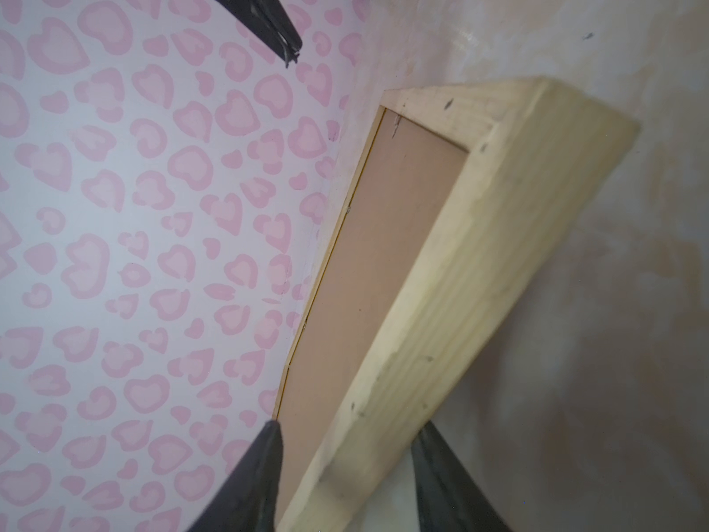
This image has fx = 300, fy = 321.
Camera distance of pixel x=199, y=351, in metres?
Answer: Roughly 0.553 m.
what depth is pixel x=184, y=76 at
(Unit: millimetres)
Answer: Roughly 498 mm.
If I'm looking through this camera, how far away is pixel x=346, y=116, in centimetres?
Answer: Roughly 54.6 cm.
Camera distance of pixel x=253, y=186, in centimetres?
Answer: Roughly 55.3 cm.
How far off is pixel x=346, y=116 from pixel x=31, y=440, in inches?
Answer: Roughly 29.5 in.
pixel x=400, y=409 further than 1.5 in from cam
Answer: Yes.
